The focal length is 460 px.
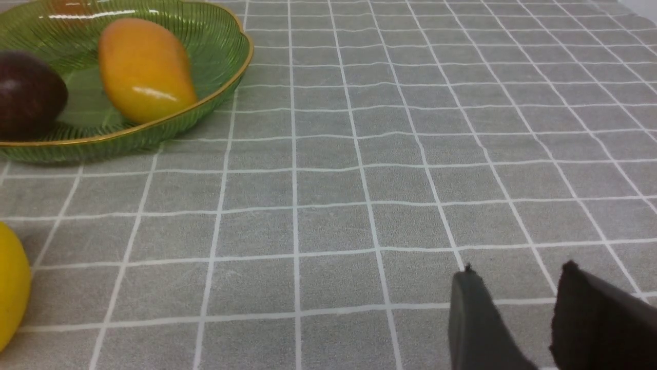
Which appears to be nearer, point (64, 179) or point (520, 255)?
point (520, 255)

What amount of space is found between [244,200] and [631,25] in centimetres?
53.4

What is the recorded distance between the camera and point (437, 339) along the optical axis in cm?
24.7

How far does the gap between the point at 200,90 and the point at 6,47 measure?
0.578ft

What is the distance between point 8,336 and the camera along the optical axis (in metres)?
0.217

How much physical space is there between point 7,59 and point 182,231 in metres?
0.177

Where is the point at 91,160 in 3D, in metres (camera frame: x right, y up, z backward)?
(-0.182, 0.025, -0.345)

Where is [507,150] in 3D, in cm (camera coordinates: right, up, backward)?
(13.5, 3.5, -37.3)

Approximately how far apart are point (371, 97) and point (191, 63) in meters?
0.175

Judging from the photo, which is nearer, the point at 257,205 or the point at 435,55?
the point at 257,205

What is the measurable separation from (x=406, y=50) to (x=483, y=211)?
251 millimetres

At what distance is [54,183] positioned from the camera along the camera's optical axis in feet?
1.070

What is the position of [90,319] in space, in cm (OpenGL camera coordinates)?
(-13.2, -6.7, -25.0)

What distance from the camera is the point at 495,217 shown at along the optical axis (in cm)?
31.7

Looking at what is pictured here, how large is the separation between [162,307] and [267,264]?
0.204 ft

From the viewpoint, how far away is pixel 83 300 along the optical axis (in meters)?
0.258

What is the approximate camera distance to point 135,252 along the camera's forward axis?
284 mm

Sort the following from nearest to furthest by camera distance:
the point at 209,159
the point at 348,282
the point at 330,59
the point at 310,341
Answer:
the point at 310,341
the point at 348,282
the point at 209,159
the point at 330,59

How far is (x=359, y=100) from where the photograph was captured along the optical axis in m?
0.423

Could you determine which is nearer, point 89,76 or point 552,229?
point 552,229

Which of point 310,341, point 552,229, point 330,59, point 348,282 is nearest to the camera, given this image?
point 310,341

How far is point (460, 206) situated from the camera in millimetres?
323

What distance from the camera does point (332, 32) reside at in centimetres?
53.5
